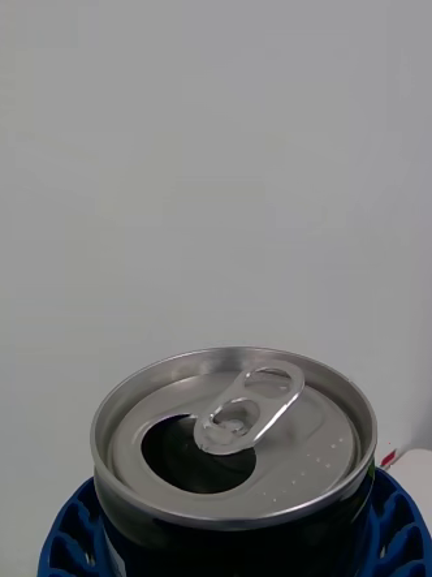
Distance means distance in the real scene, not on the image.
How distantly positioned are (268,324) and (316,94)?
191 mm

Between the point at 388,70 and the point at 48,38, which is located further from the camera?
the point at 388,70

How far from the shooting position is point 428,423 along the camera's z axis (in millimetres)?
788

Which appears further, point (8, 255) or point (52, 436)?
point (52, 436)

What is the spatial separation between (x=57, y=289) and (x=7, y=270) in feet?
0.105

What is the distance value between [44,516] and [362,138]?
390 millimetres

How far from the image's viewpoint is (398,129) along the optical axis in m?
0.479

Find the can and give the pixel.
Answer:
(236,494)

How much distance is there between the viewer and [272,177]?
0.389 m

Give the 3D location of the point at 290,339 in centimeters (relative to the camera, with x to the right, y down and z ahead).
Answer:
(7.0, 4.7, 47.3)

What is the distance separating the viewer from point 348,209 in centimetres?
46.7

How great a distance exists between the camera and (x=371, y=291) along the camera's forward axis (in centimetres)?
54.4

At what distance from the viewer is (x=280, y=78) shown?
36.4 centimetres

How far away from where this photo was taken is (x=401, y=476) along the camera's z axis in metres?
0.770

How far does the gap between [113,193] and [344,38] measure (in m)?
0.227

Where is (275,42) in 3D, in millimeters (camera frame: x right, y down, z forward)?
(41, -168, 349)

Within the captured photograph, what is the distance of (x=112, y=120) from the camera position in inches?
11.45

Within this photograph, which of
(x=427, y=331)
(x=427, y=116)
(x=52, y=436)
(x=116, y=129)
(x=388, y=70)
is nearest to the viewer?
(x=116, y=129)
